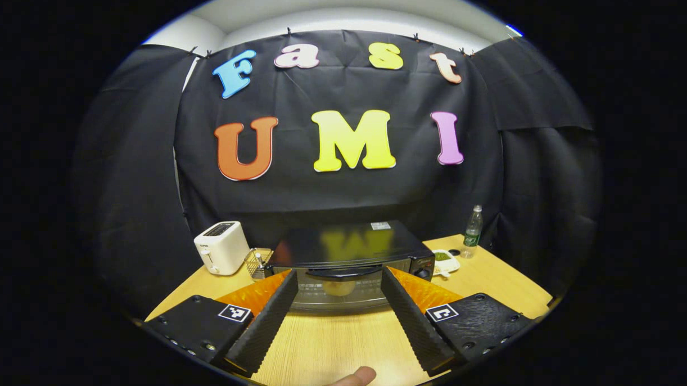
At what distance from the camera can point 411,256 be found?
276mm

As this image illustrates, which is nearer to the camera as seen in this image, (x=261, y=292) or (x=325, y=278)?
(x=261, y=292)

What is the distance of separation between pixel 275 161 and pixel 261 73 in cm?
51.4

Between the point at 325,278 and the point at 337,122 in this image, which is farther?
the point at 337,122

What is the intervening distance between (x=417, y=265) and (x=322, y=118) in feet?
2.12

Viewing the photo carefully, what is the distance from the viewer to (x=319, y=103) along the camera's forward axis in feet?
2.17

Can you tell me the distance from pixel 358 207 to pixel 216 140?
0.69 meters

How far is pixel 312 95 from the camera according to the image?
0.65 meters

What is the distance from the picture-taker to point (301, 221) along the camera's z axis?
2.185ft

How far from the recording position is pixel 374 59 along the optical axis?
0.64m

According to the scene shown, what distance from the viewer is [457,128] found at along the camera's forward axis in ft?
2.14

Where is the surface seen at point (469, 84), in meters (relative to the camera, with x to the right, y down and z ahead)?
(0.668, -0.651, 0.594)

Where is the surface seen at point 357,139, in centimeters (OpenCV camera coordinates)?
(5.6, -23.5, 66.8)

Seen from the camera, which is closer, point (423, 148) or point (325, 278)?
point (325, 278)

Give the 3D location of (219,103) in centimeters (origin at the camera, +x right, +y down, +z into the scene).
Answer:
(-57.3, -47.2, 58.3)

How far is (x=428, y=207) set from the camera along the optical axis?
2.294 ft

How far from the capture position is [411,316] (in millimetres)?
69

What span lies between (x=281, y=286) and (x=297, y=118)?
27.74 inches

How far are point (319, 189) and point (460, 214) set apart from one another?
2.135 feet

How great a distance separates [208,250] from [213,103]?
2.397ft

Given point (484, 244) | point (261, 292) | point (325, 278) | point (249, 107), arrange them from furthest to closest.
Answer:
point (484, 244) → point (249, 107) → point (325, 278) → point (261, 292)

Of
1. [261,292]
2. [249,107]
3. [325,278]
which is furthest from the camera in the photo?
[249,107]

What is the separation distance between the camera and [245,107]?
0.61 meters
